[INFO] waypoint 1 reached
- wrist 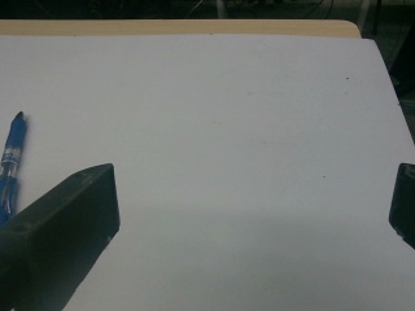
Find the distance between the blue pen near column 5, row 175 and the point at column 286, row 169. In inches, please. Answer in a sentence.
The blue pen near column 5, row 175 and the point at column 286, row 169 sit about 9 in from each other.

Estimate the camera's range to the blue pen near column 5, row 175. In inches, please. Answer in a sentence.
From the lens, the blue pen near column 5, row 175 is about 9 in away.

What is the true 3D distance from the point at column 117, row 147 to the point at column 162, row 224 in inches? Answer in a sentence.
Measured point to point, the point at column 117, row 147 and the point at column 162, row 224 are 4 in apart.

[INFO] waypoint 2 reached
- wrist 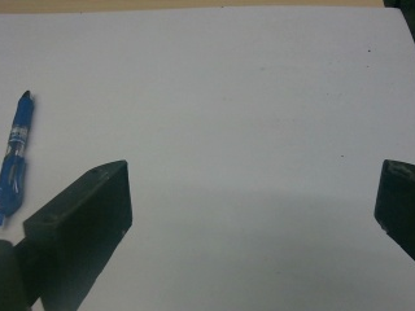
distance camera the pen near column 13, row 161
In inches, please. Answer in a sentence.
Relative to the camera, the pen near column 13, row 161 sits at a depth of 9 in.

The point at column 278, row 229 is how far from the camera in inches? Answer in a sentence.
From where the picture was taken, the point at column 278, row 229 is about 7 in away.

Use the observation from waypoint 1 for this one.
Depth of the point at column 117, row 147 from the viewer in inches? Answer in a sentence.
The camera is separated from the point at column 117, row 147 by 10 in.

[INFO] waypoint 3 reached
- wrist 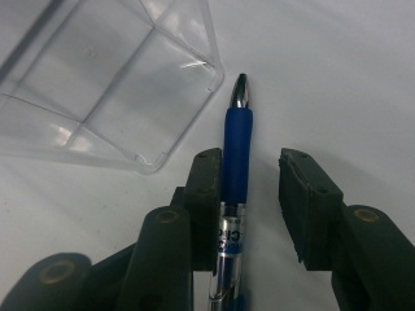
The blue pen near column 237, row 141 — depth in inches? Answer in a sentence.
Measured from the camera, the blue pen near column 237, row 141 is 4 in away.

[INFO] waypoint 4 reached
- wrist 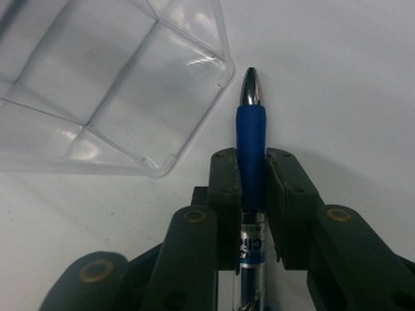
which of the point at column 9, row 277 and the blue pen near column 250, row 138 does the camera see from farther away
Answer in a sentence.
As for the point at column 9, row 277 and the blue pen near column 250, row 138, the farther away is the point at column 9, row 277.

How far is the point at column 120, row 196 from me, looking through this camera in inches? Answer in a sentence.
As far as I can tell, the point at column 120, row 196 is 5 in from the camera.

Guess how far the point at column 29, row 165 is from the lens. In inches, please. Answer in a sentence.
From where the picture was taken, the point at column 29, row 165 is about 5 in away.

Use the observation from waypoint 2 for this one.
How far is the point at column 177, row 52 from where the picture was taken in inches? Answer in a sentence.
The point at column 177, row 52 is at a depth of 12 in.

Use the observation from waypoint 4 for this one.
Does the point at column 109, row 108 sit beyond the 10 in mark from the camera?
no

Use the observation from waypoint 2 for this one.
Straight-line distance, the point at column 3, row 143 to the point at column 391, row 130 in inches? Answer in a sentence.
The distance of the point at column 3, row 143 from the point at column 391, row 130 is about 12 in.

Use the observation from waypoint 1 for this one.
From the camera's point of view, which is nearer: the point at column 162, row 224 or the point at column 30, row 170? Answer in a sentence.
Of the point at column 162, row 224 and the point at column 30, row 170, the one in front from the camera's view is the point at column 162, row 224.

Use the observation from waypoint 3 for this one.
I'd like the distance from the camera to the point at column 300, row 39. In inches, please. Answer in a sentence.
In camera coordinates, the point at column 300, row 39 has a depth of 5 in.

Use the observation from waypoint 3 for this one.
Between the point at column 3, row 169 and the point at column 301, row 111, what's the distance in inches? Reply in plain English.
Straight-line distance, the point at column 3, row 169 to the point at column 301, row 111: 5 in.

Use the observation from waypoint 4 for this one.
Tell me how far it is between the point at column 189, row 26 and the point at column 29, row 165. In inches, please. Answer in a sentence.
As the crow flies, the point at column 189, row 26 to the point at column 29, row 165 is 4 in.

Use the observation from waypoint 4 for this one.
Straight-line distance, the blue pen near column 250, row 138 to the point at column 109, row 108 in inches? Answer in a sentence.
The blue pen near column 250, row 138 and the point at column 109, row 108 sit about 3 in from each other.

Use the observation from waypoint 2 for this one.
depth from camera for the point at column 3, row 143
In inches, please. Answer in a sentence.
The camera sees the point at column 3, row 143 at a depth of 10 in.

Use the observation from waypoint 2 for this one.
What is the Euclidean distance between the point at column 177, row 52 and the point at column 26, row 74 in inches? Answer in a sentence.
Measured point to point, the point at column 177, row 52 and the point at column 26, row 74 are 7 in apart.

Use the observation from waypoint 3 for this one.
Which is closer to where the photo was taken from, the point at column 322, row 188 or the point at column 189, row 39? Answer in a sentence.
Checking the point at column 322, row 188 against the point at column 189, row 39, the one with less depth is the point at column 322, row 188.

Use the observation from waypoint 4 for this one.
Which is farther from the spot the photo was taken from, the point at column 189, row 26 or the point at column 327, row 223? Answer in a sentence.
For the point at column 189, row 26 versus the point at column 327, row 223, the deeper object is the point at column 189, row 26.

